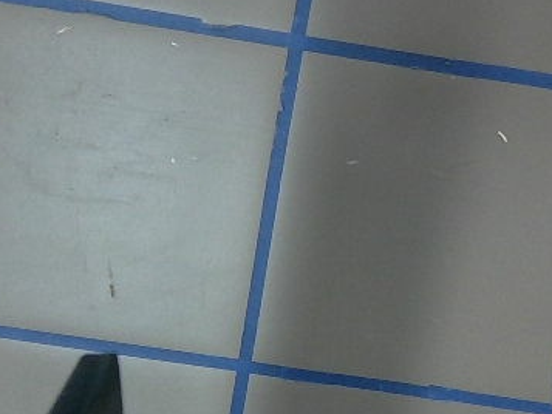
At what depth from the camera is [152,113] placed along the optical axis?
0.470 metres

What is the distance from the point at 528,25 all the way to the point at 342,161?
0.495 ft

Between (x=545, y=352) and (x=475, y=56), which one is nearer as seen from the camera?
(x=475, y=56)

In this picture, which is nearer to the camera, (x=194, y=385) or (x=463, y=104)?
(x=463, y=104)

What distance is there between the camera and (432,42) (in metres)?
0.468

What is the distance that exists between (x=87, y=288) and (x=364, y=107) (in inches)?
8.90

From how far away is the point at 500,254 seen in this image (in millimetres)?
498

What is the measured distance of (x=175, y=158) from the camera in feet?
1.564

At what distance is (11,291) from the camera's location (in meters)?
0.496

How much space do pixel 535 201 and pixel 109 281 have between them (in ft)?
0.980

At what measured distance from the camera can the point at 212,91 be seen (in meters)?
0.467

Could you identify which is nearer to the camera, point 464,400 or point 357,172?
point 357,172

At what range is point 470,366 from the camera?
514mm

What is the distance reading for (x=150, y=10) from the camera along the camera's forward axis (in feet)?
1.497

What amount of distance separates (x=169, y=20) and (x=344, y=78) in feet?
0.392

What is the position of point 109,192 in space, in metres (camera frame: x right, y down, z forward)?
(-0.112, -0.010, 0.481)

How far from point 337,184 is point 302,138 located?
40 millimetres

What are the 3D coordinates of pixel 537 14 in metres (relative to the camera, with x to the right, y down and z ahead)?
(0.171, -0.126, 0.466)

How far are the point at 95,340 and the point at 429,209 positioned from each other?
250 millimetres

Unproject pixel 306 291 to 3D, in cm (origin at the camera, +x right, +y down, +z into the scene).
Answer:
(2.2, 5.9, 50.1)

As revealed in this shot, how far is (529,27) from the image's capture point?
1.534ft
